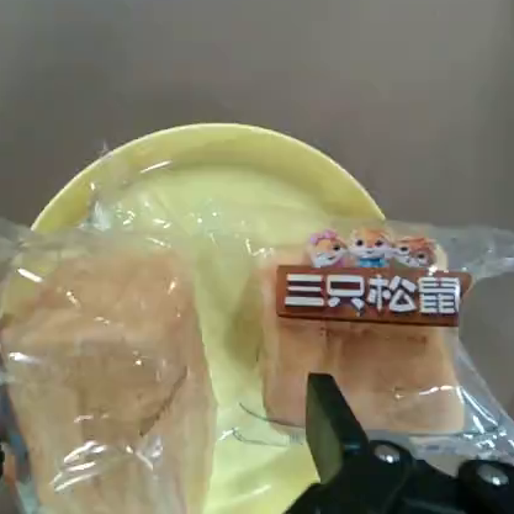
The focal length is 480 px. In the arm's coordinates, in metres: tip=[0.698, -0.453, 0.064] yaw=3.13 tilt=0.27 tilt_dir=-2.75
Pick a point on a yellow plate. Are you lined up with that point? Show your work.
Yellow plate: pixel (245, 165)
Where the gripper would land: (169, 380)
Offset right in the picture ~ 0.045 m
Offset up in the picture ~ 0.076 m
Picture right, in the arm's axes = (cos(yaw), sin(yaw)) = (cos(3.13), sin(3.13)) = (-1.000, 0.012)
Picture up, in the arm's axes = (-sin(yaw), cos(yaw)) = (-0.012, -1.000)
Move = offset right * picture right + offset up * picture up = 0.045 * (-1.000, 0.012) + 0.076 * (-0.012, -1.000) = (-0.046, -0.075) m
Target = tip + move = (0.698, -0.453) + (-0.046, -0.075) = (0.652, -0.528) m
Distance to move = sqrt((-0.046)**2 + (-0.075)**2) = 0.088 m
Lined up (within 0.02 m)? 0.088 >= 0.02, so no
